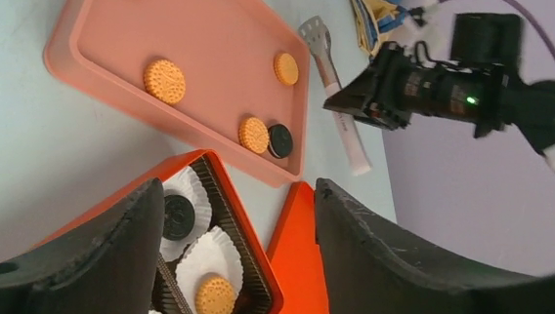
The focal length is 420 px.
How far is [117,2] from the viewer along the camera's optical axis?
40.6 cm

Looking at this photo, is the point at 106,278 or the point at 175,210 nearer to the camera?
the point at 106,278

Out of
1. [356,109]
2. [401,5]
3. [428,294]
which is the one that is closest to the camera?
[428,294]

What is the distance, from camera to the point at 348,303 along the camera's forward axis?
0.345 feet

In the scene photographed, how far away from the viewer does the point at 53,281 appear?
0.062 metres

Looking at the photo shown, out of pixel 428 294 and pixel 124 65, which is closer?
pixel 428 294

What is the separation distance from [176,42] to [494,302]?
0.459m

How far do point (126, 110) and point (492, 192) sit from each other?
714mm

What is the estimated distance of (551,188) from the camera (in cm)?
78.0

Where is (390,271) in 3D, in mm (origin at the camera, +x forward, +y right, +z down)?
(75, 19, 20)

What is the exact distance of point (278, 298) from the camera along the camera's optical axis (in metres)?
0.470

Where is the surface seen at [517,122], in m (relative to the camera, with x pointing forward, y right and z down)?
(0.433, 0.236, -0.035)

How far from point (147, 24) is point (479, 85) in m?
0.358

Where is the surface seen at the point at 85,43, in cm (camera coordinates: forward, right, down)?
(37.2, -17.9, -10.6)

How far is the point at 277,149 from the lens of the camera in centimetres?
55.6

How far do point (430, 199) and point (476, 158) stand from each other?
123mm

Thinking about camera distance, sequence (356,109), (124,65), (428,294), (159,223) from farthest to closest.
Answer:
(356,109), (124,65), (159,223), (428,294)

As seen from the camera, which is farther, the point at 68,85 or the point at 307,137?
the point at 307,137

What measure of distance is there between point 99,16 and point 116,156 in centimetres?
13.8

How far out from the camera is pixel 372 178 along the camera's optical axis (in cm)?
83.7

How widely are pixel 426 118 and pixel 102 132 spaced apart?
0.711 metres

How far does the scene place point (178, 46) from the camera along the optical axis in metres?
0.464

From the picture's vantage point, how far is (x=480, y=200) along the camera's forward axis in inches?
33.47
